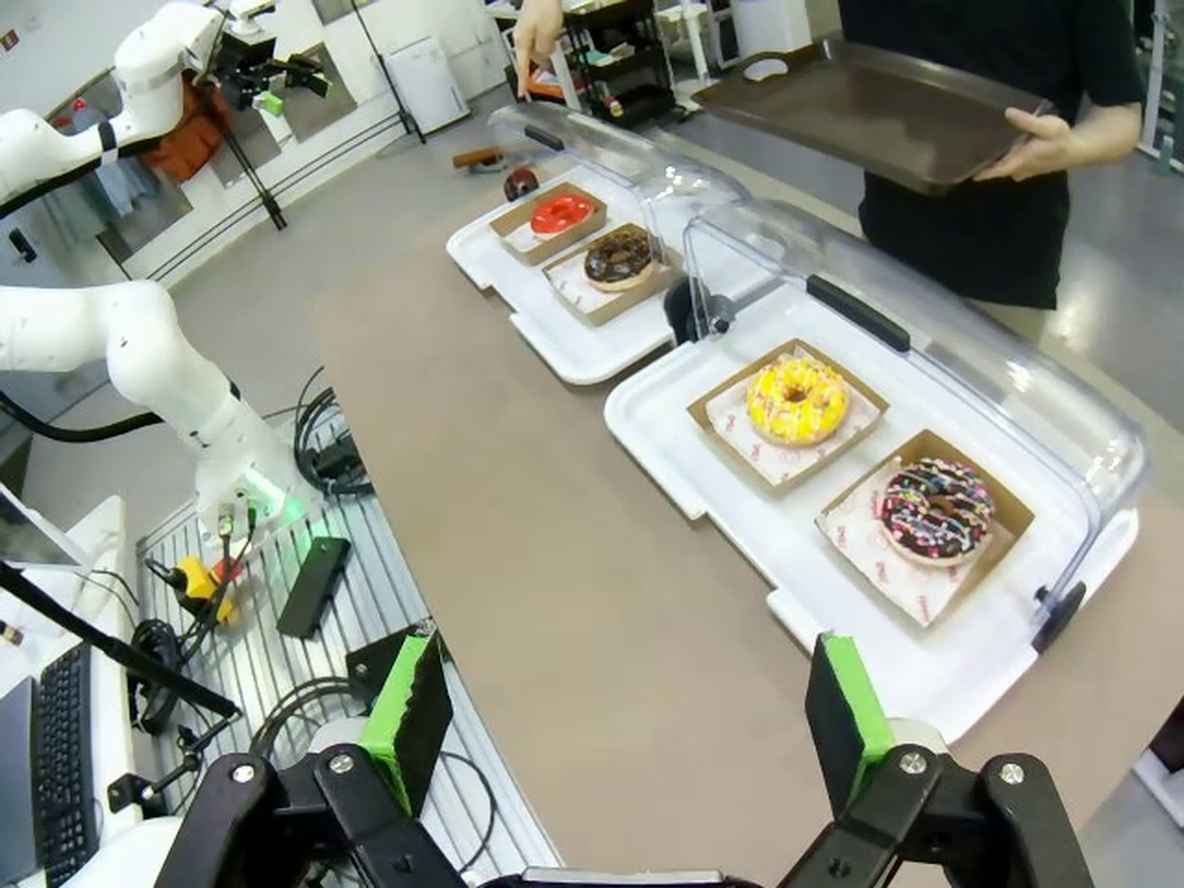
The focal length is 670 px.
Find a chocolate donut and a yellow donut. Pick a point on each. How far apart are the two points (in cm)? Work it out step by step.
Chocolate donut: at (938, 507), depth ~ 48.1 cm
Yellow donut: at (796, 396), depth ~ 61.8 cm
Offset across the image ~ 12.6 cm
Depth offset = 61.8 - 48.1 = 13.7 cm
Total distance = sqrt(offset across the image**2 + depth offset**2) = sqrt(12.6**2 + 13.7**2) = 18.6 cm
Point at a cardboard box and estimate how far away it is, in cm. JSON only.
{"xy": [816, 457], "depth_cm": 57.4}
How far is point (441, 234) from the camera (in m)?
1.055
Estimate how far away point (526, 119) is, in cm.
81.7
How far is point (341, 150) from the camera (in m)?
3.635
